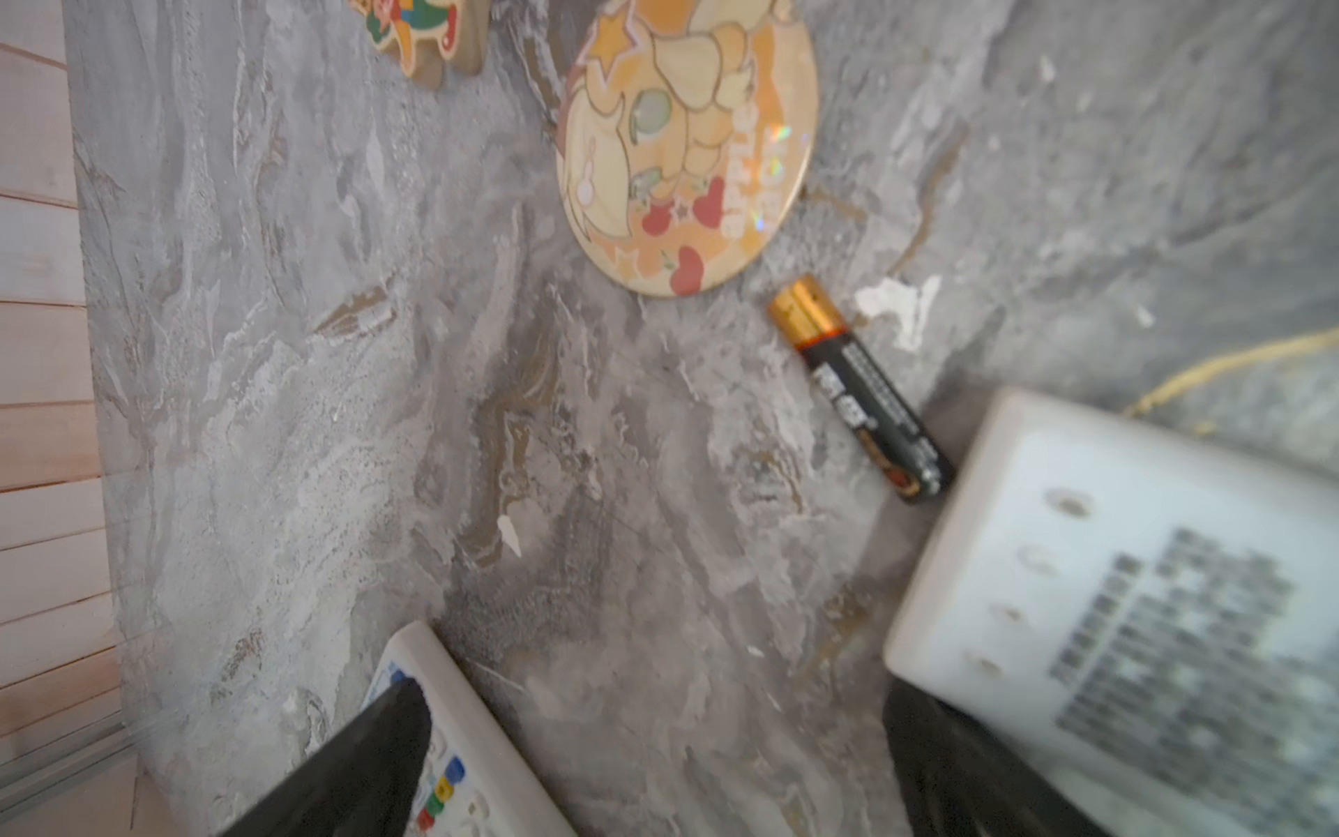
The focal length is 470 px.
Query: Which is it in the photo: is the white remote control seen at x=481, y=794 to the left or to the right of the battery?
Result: left
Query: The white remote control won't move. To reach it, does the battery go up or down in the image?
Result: down
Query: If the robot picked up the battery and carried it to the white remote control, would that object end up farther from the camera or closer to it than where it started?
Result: farther
